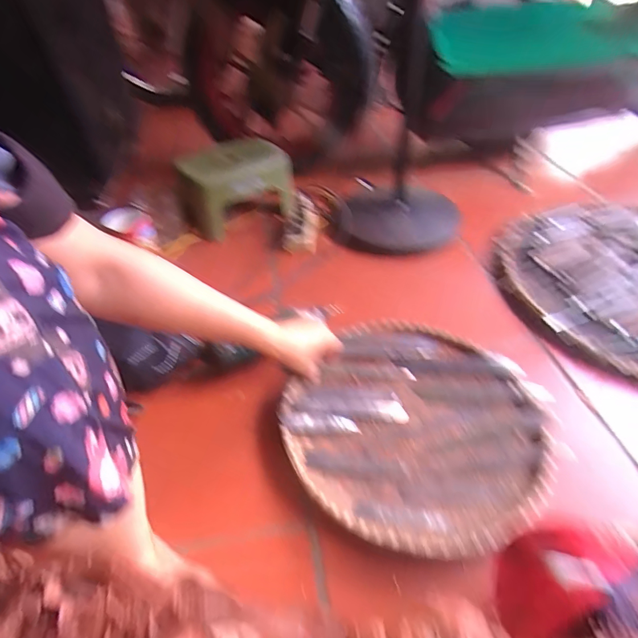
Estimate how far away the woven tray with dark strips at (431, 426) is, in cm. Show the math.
Edge pixels: (280, 436), (552, 436)
Actual size: about 36.4 cm
Size in the image = 552 - 280 = 272 px
Focal length: about 410 px
Depth = focal length * actual size / size in the image = 410 * 36.4 / 272 = 54.9 cm
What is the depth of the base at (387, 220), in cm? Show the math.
Edge pixels: (331, 220), (460, 220)
Actual size: about 28.7 cm
Size in the image = 460 - 331 = 129 px
Depth = focal length * actual size / size in the image = 410 * 28.7 / 129 = 91.2 cm
